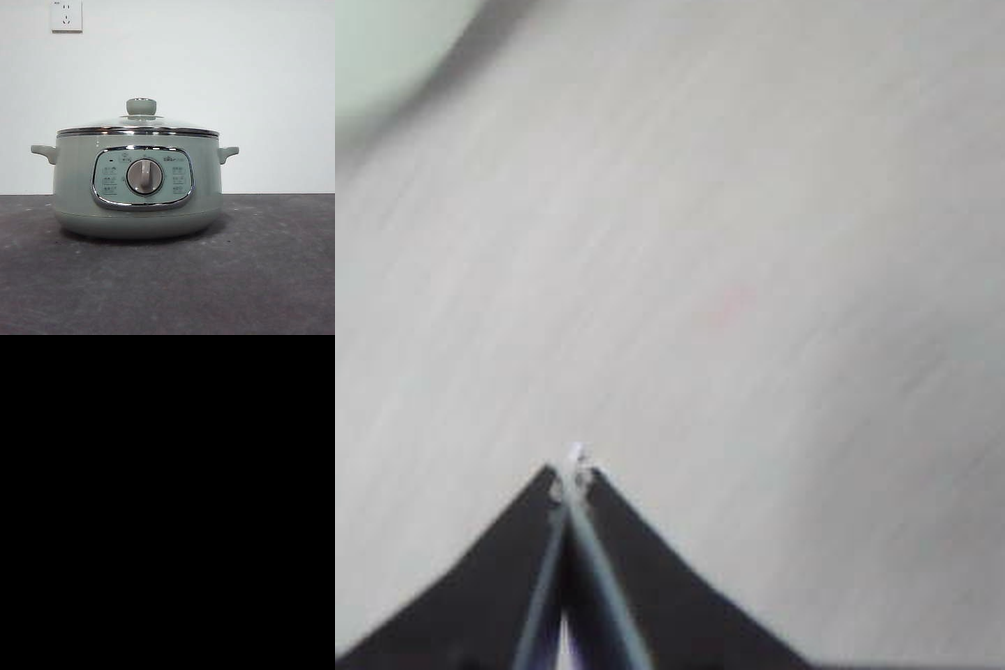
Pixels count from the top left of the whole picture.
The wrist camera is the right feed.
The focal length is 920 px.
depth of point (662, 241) roughly 43.0 centimetres
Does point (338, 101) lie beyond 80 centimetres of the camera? no
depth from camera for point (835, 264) roughly 43.8 centimetres
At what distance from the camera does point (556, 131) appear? roughly 44.4 centimetres
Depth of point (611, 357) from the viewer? roughly 40.4 centimetres
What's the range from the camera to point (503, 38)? roughly 46.1 centimetres
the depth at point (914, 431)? roughly 41.1 centimetres
